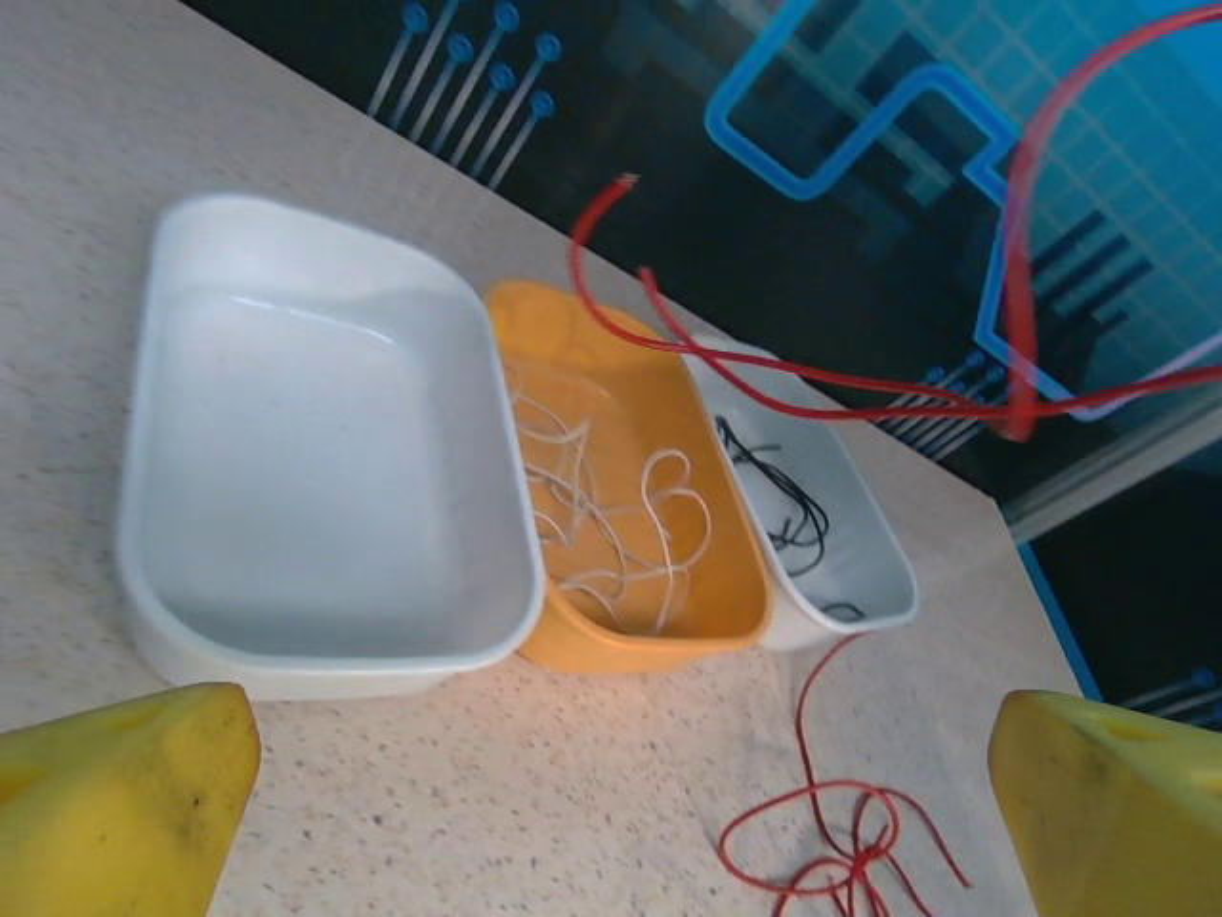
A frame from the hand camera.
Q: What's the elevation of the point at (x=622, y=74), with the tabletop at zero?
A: It's 13.9 centimetres up.
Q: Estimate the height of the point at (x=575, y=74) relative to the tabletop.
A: Its height is 11.8 centimetres.
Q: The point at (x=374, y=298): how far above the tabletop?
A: It's 3.2 centimetres up.
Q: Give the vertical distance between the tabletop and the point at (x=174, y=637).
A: Its height is 6.5 centimetres.
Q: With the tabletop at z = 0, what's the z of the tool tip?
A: The drop is 23.9 centimetres.
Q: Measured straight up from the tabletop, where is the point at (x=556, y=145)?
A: It's 6.2 centimetres up.
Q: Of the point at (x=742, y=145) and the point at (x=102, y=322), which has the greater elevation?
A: The point at (x=742, y=145) is higher.
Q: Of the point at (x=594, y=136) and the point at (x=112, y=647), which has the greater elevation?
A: The point at (x=594, y=136) is higher.
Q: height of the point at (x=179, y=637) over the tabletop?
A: It's 6.5 centimetres up.
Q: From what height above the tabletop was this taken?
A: It's 31.2 centimetres up.
